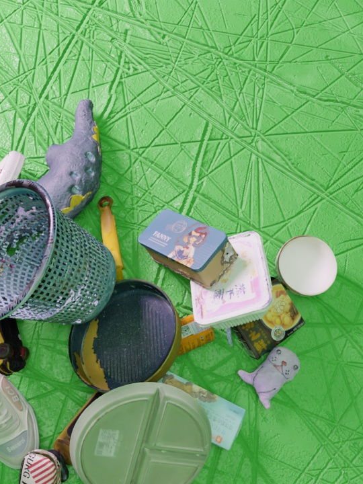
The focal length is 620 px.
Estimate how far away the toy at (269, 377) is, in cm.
110.0
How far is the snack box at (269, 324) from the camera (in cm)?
110.8
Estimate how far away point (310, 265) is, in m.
1.115
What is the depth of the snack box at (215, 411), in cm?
105.6
